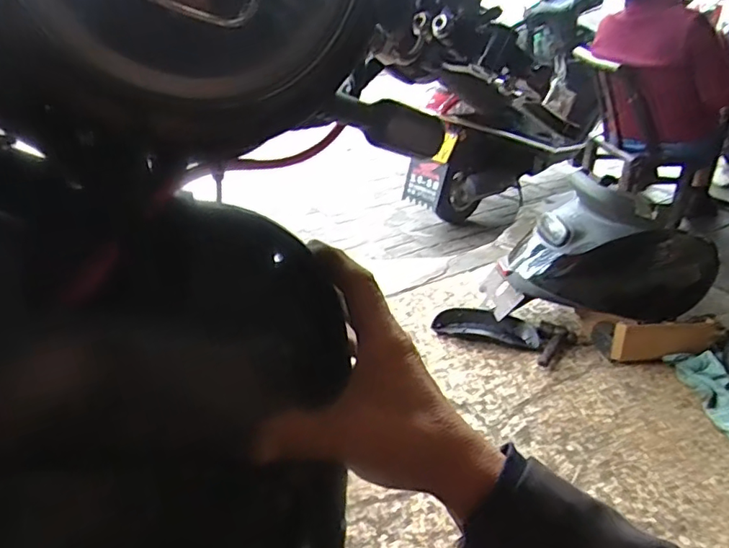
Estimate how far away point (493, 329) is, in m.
1.72
